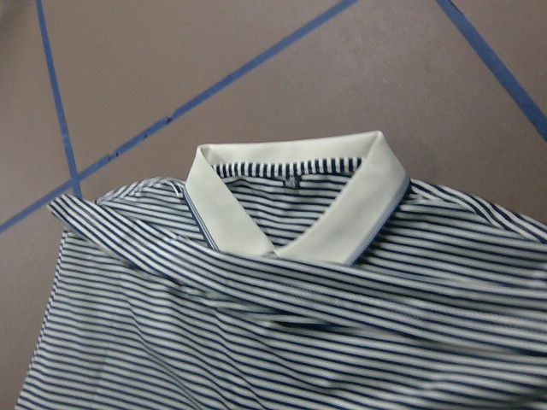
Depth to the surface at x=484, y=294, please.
About 259 millimetres.
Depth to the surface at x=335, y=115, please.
About 332 millimetres.
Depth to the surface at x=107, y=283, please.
About 368 millimetres.
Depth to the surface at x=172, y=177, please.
About 379 millimetres.
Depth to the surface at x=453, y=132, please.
About 293 millimetres.
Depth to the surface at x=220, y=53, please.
About 397 millimetres.
